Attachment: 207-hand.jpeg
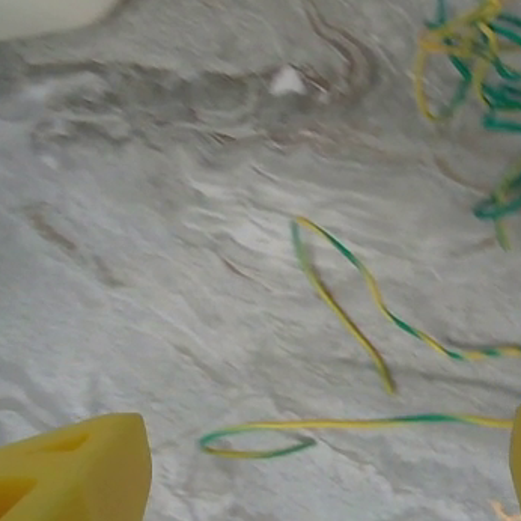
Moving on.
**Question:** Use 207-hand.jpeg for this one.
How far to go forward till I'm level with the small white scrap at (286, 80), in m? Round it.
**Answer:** About 0.28 metres

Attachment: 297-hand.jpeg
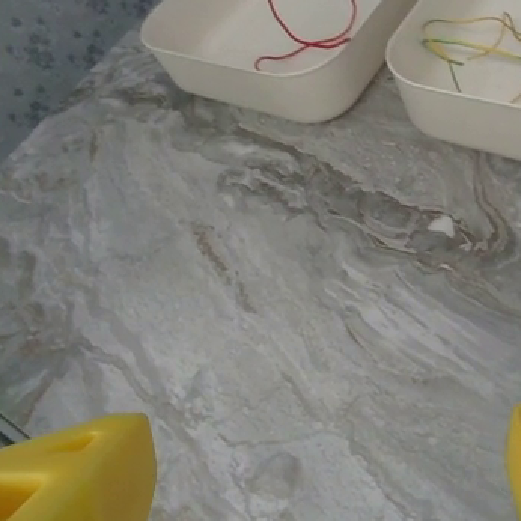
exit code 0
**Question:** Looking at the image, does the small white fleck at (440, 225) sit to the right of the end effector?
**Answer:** Yes

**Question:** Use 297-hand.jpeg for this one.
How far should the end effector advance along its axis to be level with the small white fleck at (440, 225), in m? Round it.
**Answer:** About 0.35 metres

